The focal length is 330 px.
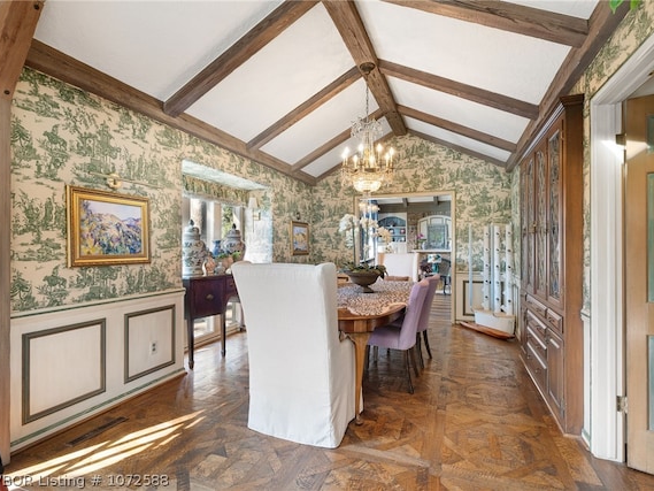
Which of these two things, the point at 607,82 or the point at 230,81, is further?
the point at 230,81

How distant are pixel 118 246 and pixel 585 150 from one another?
133 inches

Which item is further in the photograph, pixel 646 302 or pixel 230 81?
pixel 230 81

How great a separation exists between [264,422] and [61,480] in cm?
107

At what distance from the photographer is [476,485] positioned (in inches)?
64.2

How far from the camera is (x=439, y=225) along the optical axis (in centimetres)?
982

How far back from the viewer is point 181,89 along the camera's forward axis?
9.45 feet

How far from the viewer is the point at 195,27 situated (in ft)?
7.69

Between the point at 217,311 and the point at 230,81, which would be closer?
the point at 230,81

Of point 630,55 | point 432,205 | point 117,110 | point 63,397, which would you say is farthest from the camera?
point 432,205

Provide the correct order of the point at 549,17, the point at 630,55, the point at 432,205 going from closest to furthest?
the point at 630,55 → the point at 549,17 → the point at 432,205

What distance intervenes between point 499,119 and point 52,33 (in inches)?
150

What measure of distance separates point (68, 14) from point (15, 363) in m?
2.12

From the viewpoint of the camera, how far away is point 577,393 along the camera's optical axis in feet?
6.60

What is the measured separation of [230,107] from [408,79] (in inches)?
73.1

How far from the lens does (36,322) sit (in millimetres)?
2086

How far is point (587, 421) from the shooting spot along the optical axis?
1931 mm

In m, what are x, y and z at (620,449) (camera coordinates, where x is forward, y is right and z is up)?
(1.80, 1.65, -1.14)

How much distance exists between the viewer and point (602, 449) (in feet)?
6.00

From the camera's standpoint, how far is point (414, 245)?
32.9 ft

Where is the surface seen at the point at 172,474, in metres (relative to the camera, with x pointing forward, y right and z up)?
(1.76, -0.82, -1.23)

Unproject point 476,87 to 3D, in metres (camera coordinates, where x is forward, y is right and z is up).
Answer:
(2.98, 1.38, 1.45)

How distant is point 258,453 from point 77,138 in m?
2.46
